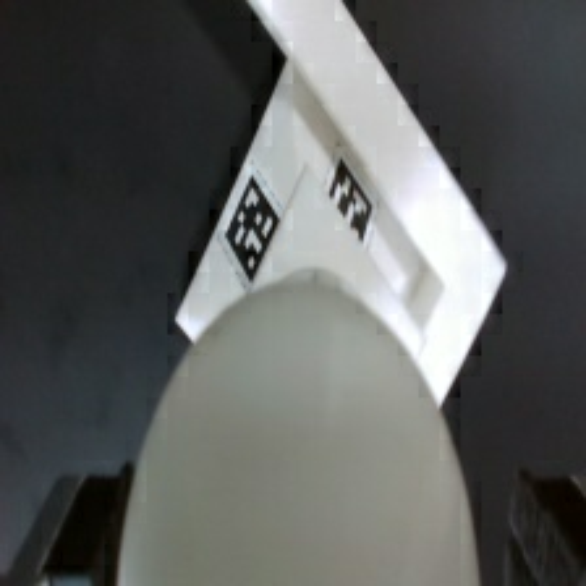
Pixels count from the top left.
distance from camera to the point at column 119, row 43?

roughly 18.4 cm

how far the point at column 406, row 498 from the point at column 422, row 150

roughly 11.7 cm

closer to camera: the point at column 540, row 323 or the point at column 406, row 498?

the point at column 406, row 498

The point at column 422, row 150 or the point at column 456, row 111: which one is farther away from the camera?

the point at column 456, row 111

